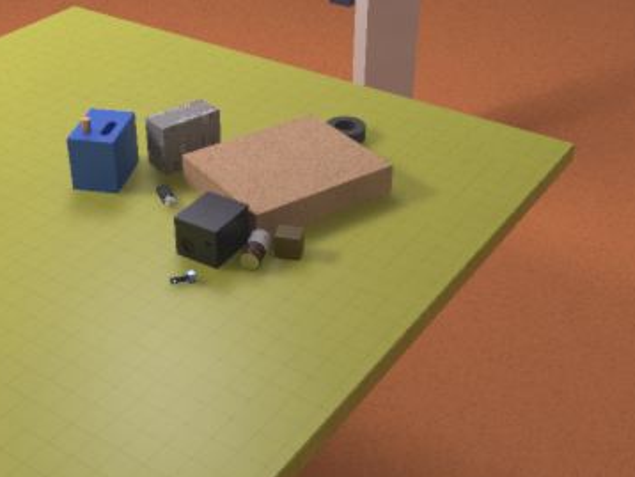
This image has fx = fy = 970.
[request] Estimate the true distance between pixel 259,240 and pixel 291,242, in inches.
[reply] About 1.5in.
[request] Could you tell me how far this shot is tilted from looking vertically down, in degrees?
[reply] About 56°.
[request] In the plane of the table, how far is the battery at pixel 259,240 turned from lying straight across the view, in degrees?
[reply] About 77°.
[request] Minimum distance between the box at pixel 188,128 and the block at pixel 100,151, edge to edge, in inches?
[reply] About 0.6in.
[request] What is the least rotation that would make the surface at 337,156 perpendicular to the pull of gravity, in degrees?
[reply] About 0°.
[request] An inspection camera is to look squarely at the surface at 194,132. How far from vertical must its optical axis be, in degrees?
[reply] About 90°.
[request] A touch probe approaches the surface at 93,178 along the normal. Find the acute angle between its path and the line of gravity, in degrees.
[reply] About 90°.
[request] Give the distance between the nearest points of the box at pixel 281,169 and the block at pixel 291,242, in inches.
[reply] About 0.7in.
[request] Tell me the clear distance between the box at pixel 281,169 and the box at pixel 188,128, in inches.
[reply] About 1.0in.
